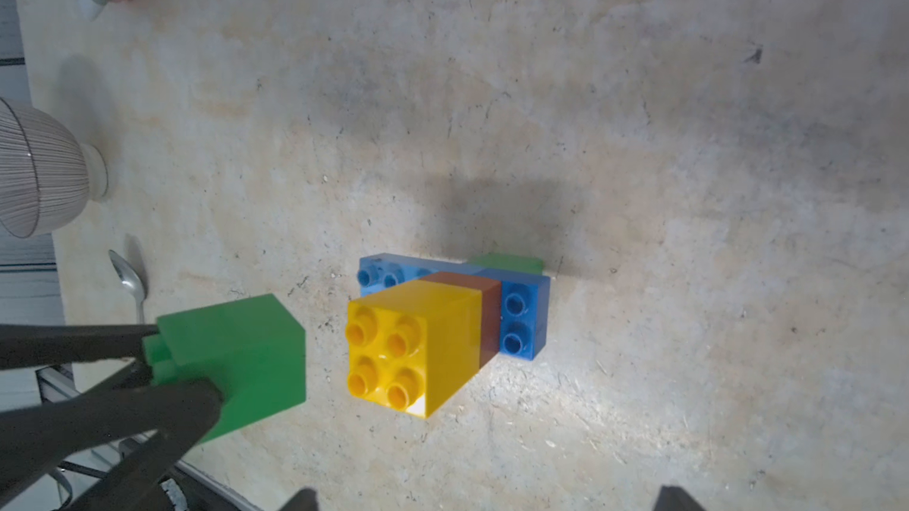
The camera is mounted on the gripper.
In this picture, how far from the camera is the yellow brick, in cm? Roughly is fine. 12 cm.
Is the yellow brick left or right of the robot hand? Left.
